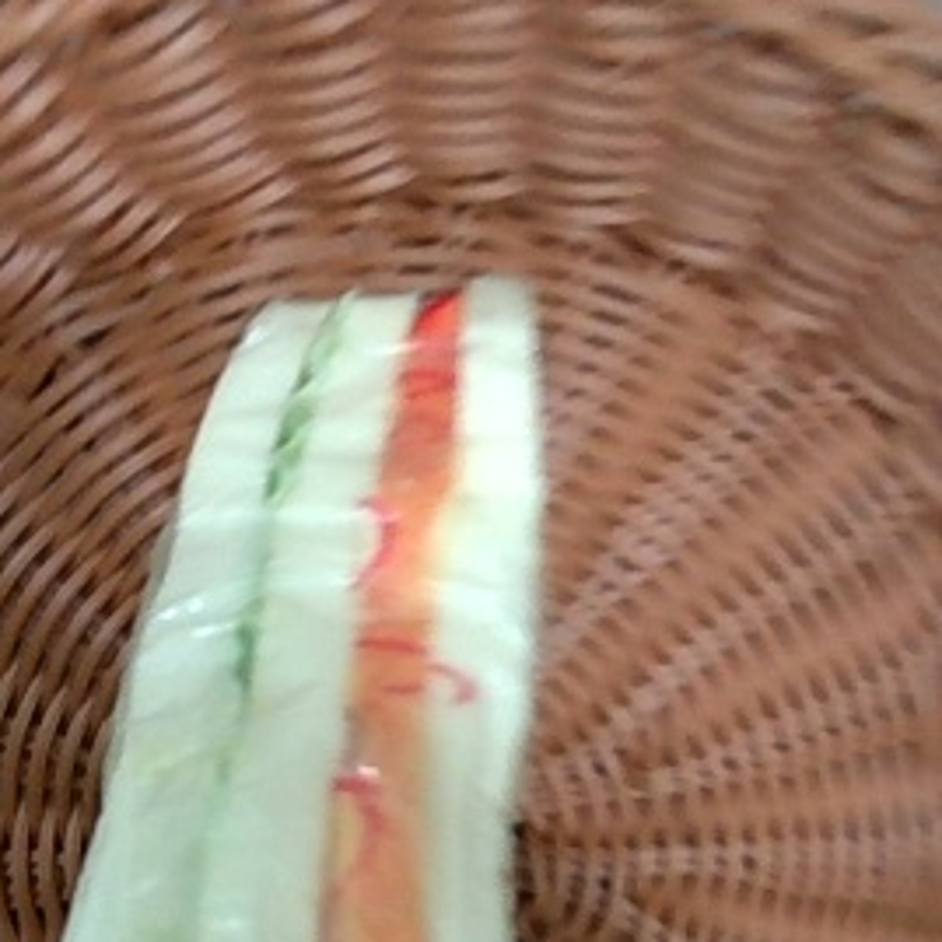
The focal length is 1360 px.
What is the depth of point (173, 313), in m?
0.236
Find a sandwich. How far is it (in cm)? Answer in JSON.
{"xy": [309, 810], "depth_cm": 15.1}
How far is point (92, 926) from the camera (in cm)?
14.8
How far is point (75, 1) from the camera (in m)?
0.191
